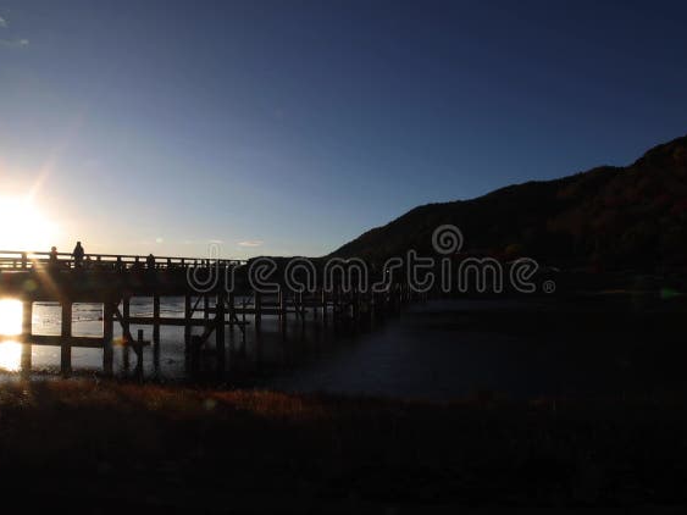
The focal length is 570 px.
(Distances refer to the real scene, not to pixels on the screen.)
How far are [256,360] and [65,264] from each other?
10.0 meters

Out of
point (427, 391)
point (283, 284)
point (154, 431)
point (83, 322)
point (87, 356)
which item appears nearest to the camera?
point (154, 431)

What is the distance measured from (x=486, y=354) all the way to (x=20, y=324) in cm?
6103

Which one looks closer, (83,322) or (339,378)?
(339,378)

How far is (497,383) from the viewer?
22.2 meters

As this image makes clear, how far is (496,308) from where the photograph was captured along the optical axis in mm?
75102

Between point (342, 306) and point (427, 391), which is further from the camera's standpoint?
point (342, 306)

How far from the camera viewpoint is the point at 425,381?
23.2 m

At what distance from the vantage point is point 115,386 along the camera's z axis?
15.6 metres

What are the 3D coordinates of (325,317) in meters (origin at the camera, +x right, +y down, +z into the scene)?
(-1.55, 5.27, 50.17)

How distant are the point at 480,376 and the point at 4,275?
1943cm

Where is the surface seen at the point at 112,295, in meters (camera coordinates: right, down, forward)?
(-10.55, 1.77, 26.87)

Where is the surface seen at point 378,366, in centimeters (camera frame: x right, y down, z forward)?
(172, 523, 2742)

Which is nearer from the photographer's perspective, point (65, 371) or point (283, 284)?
point (65, 371)

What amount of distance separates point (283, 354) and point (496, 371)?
11987 millimetres

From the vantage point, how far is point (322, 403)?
12074 mm

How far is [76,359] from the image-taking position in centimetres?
3142

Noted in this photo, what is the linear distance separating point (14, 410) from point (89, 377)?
591 inches

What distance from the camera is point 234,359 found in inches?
1182

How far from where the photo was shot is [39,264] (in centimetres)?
2412

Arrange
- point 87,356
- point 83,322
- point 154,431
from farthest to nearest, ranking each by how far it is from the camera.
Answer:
1. point 83,322
2. point 87,356
3. point 154,431

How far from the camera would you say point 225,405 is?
11186mm

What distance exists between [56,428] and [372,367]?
63.5 ft
